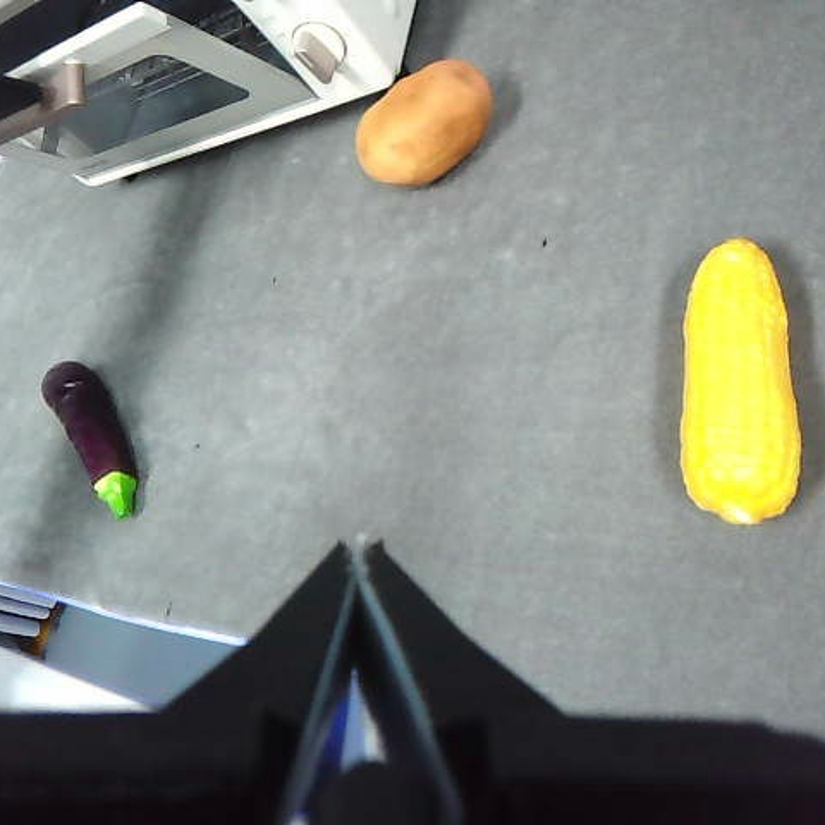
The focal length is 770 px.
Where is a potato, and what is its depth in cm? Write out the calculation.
Location: (428, 121)
Opposite edges: (370, 176), (482, 72)
Span in pixels = √((482 − 370)² + (176 − 72)²) = 153 px
True span ≈ 9.3 cm
Distance = focal length × true span / span in pixels = 770 × 9.3 / 153 = 46.8 cm
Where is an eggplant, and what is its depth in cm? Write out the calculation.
Location: (73, 391)
Opposite edges: (76, 449), (121, 424)
Span in pixels = √((121 − 76)² + (449 − 424)²) = 51 px
True span ≈ 3.8 cm
Distance = focal length × true span / span in pixels = 770 × 3.8 / 51 = 57.4 cm
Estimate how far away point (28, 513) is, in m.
0.641
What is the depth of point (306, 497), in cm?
47.9
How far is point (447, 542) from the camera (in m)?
0.413
